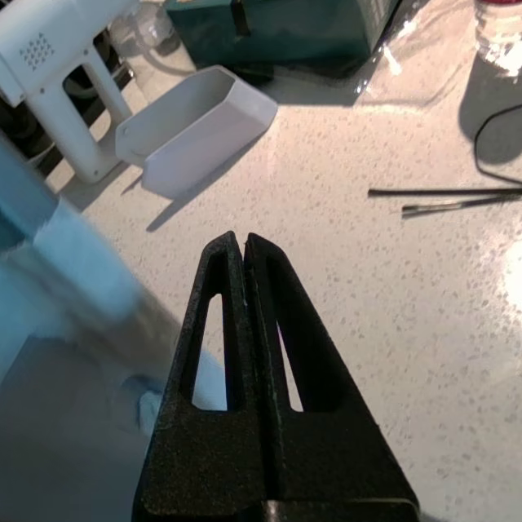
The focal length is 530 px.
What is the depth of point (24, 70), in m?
0.513
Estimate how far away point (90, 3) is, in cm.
52.1
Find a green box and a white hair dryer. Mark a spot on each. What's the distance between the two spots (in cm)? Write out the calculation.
Green box: pixel (285, 6), depth: about 52.5 cm
White hair dryer: pixel (57, 46), depth: about 52.5 cm
Offset in the image plane: about 23.3 cm
Depth offset = 52.5 - 52.5 = 0.0 cm
Total distance = sqrt(offset in the image plane^2 + depth offset^2) = sqrt(23.3^2 + 0.0^2) = 23.3 cm
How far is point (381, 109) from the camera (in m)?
0.483
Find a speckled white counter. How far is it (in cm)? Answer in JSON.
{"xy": [408, 364], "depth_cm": 33.8}
